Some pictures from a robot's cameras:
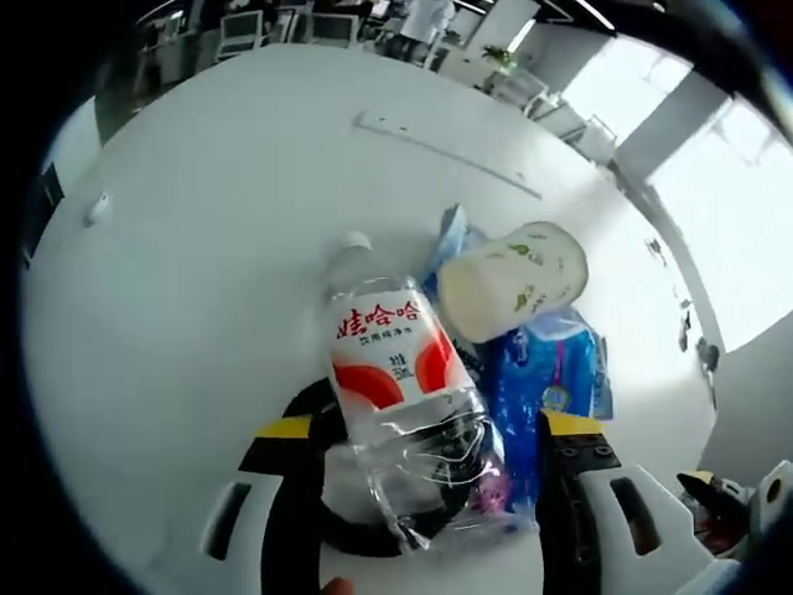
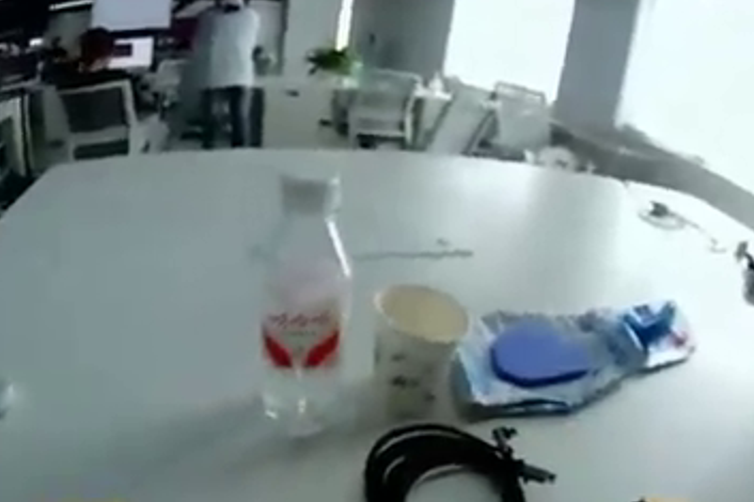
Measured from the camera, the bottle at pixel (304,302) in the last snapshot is 251mm away.
